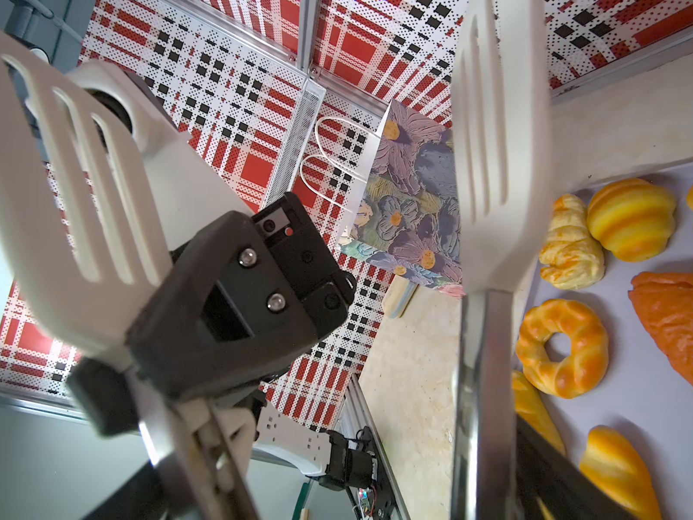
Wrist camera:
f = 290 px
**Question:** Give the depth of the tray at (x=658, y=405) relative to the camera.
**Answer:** about 25.3 centimetres

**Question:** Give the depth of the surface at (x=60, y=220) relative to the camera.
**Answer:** about 6.7 centimetres

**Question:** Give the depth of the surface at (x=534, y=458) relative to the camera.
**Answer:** about 6.8 centimetres

